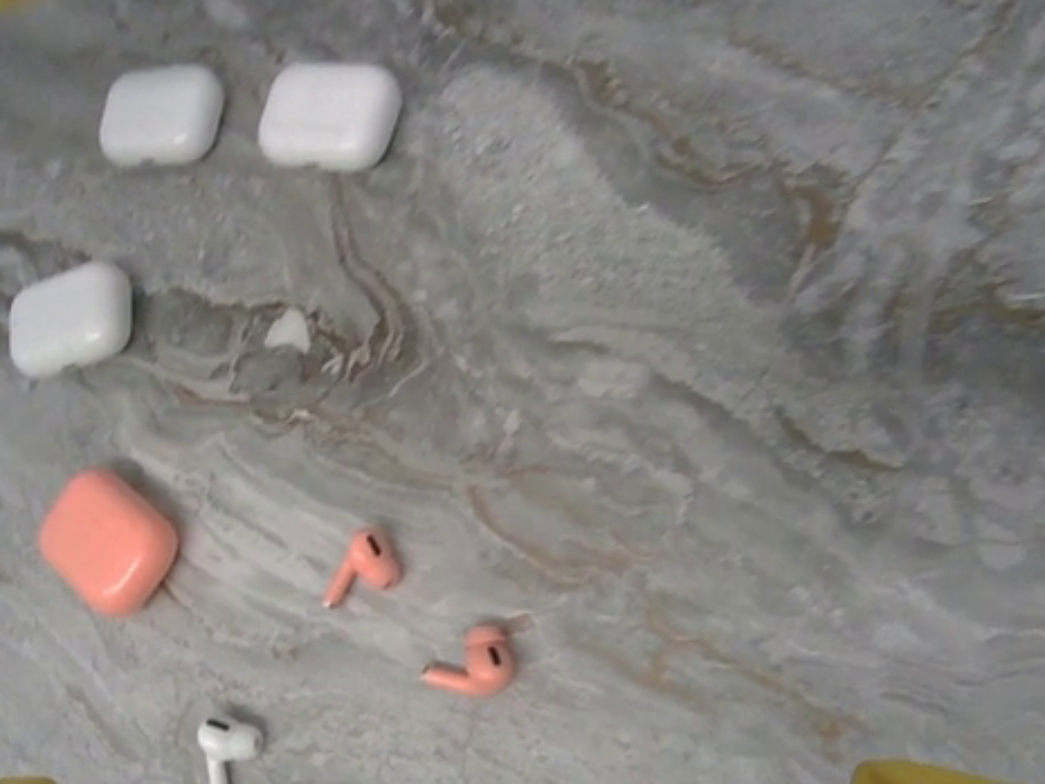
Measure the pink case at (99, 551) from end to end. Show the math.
True size ~ 4.5 cm
Edge pixels: (70, 587), (145, 498)
Apparent size = sqrt((145 - 70)**2 + (587 - 498)**2) = 116 px
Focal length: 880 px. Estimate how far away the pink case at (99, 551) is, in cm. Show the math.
Depth = focal length * true size / apparent size = 880 * 4.5 / 116 = 34.1 cm
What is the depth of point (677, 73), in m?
0.320
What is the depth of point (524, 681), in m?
0.285
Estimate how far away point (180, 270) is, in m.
0.384
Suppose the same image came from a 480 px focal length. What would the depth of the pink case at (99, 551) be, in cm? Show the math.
Depth = focal length * true size / apparent size = 480 * 4.5 / 116 = 18.6 cm
